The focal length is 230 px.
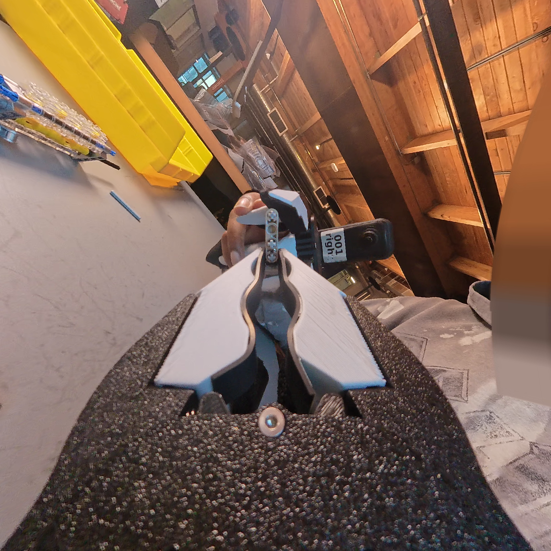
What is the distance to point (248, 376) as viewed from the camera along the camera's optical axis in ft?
0.236

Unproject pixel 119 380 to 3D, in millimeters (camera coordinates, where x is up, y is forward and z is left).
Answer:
(-29, 64, 43)

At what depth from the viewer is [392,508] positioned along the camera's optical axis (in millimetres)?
41

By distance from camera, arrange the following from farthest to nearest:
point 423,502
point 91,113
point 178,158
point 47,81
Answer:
point 178,158 > point 91,113 > point 47,81 > point 423,502

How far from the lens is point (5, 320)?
10.9cm

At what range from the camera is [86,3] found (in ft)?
0.956

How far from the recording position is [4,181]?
0.155m

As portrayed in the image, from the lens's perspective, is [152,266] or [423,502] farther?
[152,266]

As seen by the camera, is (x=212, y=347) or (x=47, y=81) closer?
(x=212, y=347)

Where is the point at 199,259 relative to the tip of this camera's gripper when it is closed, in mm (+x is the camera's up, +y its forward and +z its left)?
(11, 216, 122)

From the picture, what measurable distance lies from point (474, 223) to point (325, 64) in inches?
124.15

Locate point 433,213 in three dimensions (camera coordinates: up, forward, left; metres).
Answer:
(1.061, 3.928, -2.680)

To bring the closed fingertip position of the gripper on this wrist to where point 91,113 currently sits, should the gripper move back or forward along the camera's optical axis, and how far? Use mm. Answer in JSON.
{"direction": "forward", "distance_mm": 186}

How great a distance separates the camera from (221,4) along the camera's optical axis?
14.533 feet

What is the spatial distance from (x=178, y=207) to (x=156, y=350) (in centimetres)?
42.7

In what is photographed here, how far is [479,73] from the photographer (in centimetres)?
241.2

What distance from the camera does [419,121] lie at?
3.431 meters

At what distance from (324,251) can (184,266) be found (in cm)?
18.5

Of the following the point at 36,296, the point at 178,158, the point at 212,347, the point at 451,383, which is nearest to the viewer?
the point at 212,347

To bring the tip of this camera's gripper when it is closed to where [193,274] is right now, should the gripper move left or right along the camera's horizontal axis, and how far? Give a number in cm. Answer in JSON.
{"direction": "left", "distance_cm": 11.3}

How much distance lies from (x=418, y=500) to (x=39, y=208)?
0.814 feet

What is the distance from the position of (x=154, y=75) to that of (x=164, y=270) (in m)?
0.594

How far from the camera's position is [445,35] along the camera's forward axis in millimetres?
2095

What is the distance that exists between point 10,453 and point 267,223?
0.471ft

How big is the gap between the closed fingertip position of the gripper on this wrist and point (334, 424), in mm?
112

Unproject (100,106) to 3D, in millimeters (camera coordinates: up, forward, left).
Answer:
(243, 334, 253)
